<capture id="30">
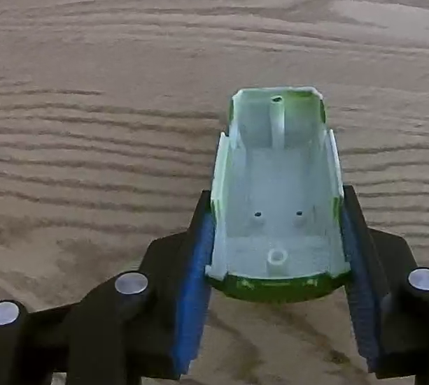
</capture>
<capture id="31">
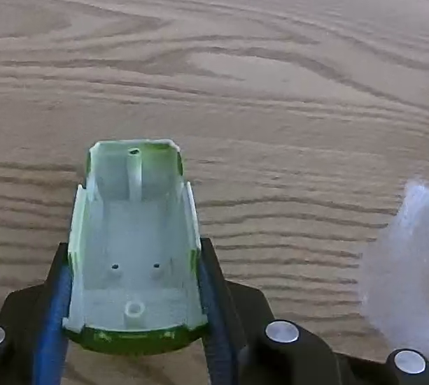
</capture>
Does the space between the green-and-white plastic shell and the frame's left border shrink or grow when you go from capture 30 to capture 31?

shrink

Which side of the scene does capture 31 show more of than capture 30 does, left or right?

right

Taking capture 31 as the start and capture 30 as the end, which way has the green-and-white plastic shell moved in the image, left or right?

right

